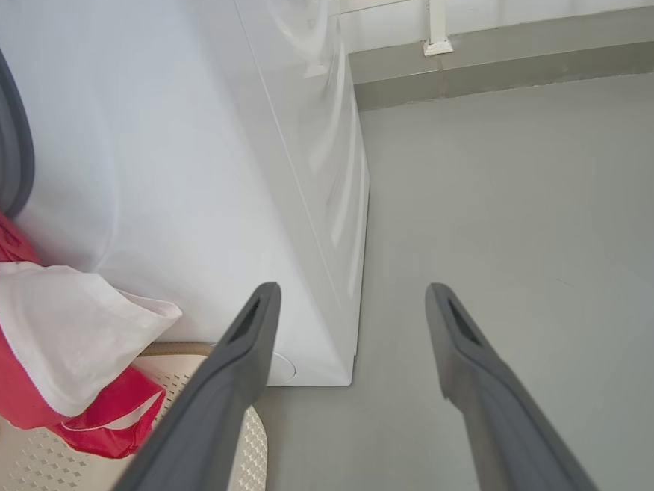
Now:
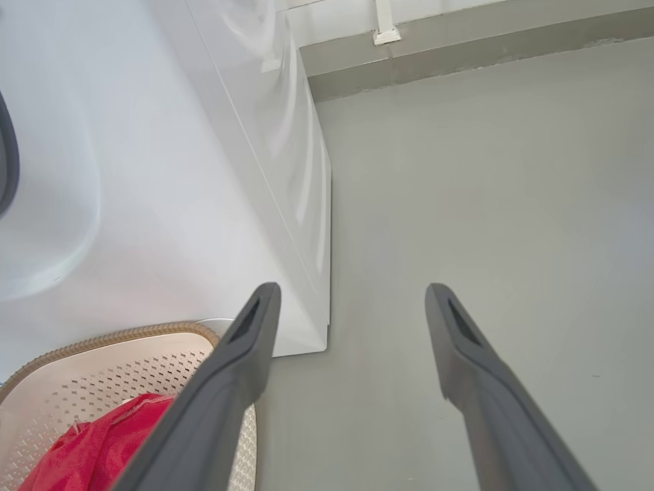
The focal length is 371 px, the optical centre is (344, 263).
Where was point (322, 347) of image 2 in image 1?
[346, 381]
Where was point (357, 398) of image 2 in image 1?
[380, 442]
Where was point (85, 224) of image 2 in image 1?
[100, 233]
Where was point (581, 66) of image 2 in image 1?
[649, 91]
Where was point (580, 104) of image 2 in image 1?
[647, 132]
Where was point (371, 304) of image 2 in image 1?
[402, 335]
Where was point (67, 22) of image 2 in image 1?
[88, 3]
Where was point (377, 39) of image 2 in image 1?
[427, 49]
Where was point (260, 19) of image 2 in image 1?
[312, 20]
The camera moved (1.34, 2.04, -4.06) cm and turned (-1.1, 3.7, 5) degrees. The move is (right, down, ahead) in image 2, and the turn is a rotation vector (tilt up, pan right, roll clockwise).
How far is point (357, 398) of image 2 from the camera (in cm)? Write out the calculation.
Match in image 1: (380, 442)
Lens distortion: small
Without the rotation = (380, 442) rotated by (1.1, -3.7, -5) degrees = (371, 430)
Parallax in y = 430 − 398 = 32 px
Pixels from centre = 430 − 263 = 167 px
Depth = (focal length × move down − pixels from centre × move ahead) / parallax = (371 × 2.04 − 167 × (-4.06)) / 32 = (756.84 − (-678.02)) / 32 = 1434.86 / 32 = 44.8 cm
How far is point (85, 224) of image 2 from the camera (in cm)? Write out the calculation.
Match in image 1: (100, 233)
Lens distortion: small
Without the rotation = (100, 233) rotated by (1.1, -3.7, -5) degrees = (62, 248)
Parallax in y = 248 − 224 = 24 px
Pixels from centre = 248 − 263 = -15 px
Depth = (focal length × move down − pixels from centre × move ahead) / parallax = (371 × 2.04 − (-15) × (-4.06)) / 24 = (756.84 − 60.9) / 24 = 695.94 / 24 = 29.0 cm
